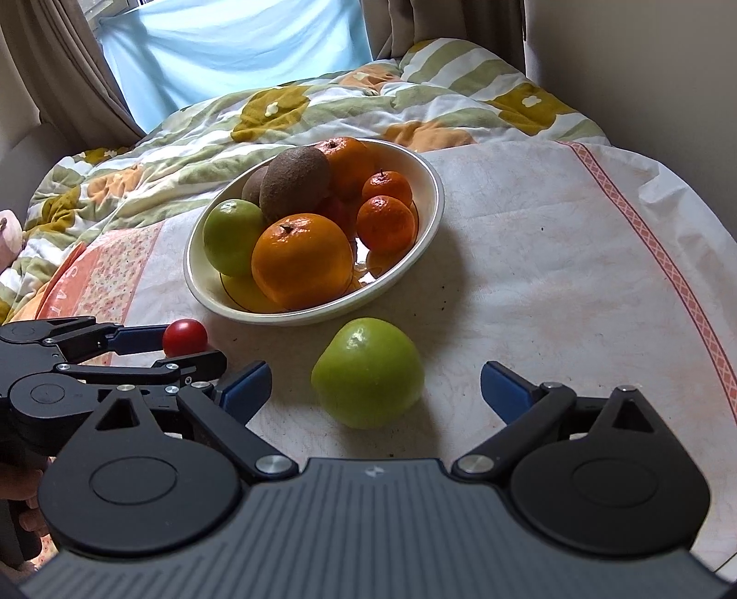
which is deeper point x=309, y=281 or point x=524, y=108 point x=524, y=108
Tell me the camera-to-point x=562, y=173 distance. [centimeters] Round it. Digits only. 28
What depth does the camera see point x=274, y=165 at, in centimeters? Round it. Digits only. 23
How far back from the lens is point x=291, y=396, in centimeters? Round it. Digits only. 19
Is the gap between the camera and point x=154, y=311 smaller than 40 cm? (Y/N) Y
